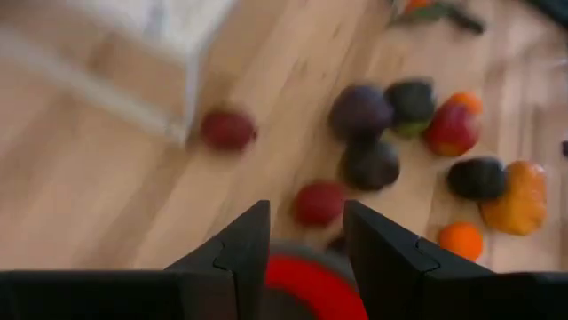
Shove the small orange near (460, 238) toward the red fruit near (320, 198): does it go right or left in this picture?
left
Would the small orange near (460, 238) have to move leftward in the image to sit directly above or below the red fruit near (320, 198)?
yes
